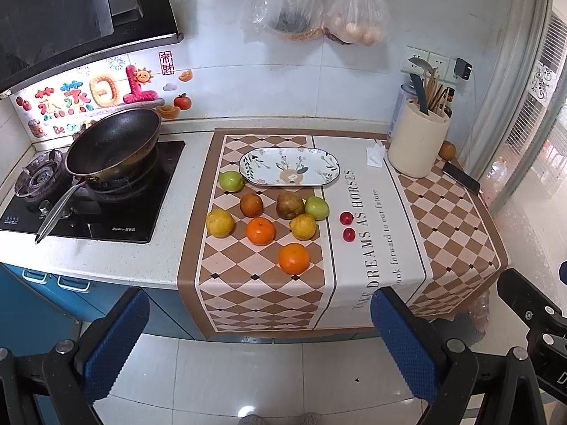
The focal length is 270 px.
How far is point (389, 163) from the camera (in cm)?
77.3
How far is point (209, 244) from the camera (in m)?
0.600
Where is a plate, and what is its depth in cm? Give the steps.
Location: (263, 166)
Edges: (239, 166), (339, 166)
Apparent size = 339 − 239 = 100 px
Physical size ≈ 28.2 cm
Distance from the camera = focal length × physical size ÷ apparent size = 270 × 28.2 ÷ 100 = 76.1 cm
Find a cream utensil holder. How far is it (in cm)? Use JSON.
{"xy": [419, 134], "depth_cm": 63.2}
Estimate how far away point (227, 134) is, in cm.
88.0
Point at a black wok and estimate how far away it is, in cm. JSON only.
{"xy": [115, 144], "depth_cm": 75.2}
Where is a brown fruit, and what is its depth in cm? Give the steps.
Location: (290, 205)
Edges: (276, 205), (304, 205)
Apparent size = 304 − 276 = 28 px
Physical size ≈ 6.3 cm
Distance from the camera = focal length × physical size ÷ apparent size = 270 × 6.3 ÷ 28 = 60.8 cm
